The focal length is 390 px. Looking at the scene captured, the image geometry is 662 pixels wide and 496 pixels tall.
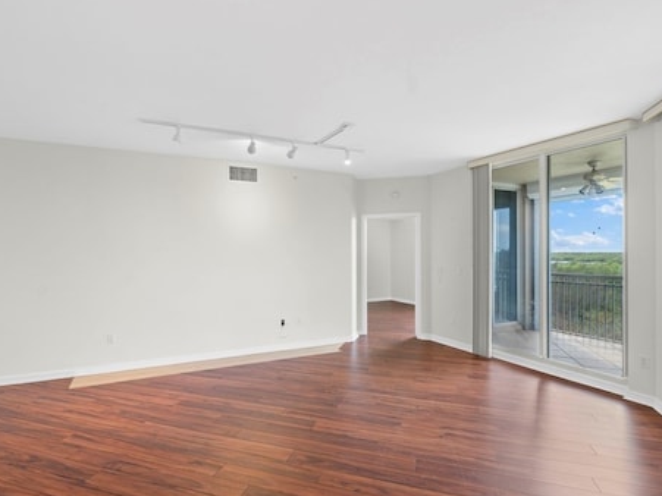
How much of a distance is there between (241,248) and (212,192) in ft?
2.85

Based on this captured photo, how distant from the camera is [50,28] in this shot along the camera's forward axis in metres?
2.08

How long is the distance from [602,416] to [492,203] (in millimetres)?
2833

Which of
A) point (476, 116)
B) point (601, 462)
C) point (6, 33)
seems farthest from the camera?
point (476, 116)

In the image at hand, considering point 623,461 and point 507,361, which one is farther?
point 507,361

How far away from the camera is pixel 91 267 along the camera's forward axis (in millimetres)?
4536

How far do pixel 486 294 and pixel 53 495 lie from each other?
16.2ft

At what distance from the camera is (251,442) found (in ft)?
9.54

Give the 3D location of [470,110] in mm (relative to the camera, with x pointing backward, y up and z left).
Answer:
(-3465, 1221, -1231)

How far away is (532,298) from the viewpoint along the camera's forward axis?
16.5 ft

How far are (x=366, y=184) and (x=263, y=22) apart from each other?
470 cm

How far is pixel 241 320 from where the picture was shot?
5.43 m

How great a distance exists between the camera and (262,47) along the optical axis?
232 cm

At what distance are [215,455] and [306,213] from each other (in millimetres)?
3803

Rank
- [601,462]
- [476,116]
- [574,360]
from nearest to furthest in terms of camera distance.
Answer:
[601,462] → [476,116] → [574,360]

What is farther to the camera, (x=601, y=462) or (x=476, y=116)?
(x=476, y=116)

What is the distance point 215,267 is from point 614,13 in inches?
185

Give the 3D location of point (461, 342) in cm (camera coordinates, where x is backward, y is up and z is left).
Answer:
(-582, -141, -194)

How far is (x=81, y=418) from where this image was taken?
3.29 m

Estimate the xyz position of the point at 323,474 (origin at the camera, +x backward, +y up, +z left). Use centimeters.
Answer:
(-249, -146, 5)

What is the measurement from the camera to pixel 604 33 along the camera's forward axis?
223 cm

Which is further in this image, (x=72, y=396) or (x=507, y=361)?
(x=507, y=361)

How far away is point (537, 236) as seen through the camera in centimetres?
481
